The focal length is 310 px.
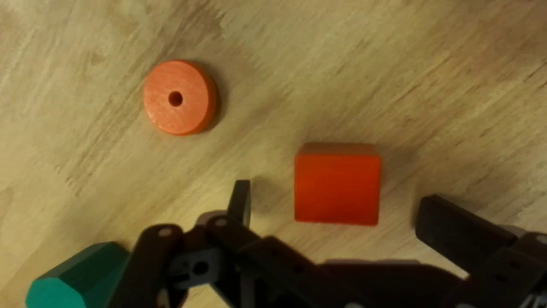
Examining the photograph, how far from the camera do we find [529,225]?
0.140 m

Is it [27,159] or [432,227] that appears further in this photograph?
[27,159]

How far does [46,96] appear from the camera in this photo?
0.589 ft

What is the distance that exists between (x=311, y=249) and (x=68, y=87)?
6.34 inches

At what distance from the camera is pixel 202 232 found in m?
0.114

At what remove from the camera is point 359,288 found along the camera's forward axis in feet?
0.276

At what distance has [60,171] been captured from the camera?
0.187 meters

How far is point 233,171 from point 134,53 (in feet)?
0.264

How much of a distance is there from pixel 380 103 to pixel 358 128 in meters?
0.015

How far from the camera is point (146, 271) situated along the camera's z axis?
0.089 m

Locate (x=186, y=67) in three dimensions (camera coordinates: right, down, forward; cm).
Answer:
(-4.2, -4.2, 14.8)

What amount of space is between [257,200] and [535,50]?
13.8 centimetres

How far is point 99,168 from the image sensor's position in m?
0.181

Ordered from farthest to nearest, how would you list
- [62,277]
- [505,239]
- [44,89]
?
[44,89] → [62,277] → [505,239]

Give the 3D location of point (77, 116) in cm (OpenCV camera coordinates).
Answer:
(-11.2, -2.2, 17.8)

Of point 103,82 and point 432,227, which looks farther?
point 103,82

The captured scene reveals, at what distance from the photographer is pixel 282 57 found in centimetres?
14.9
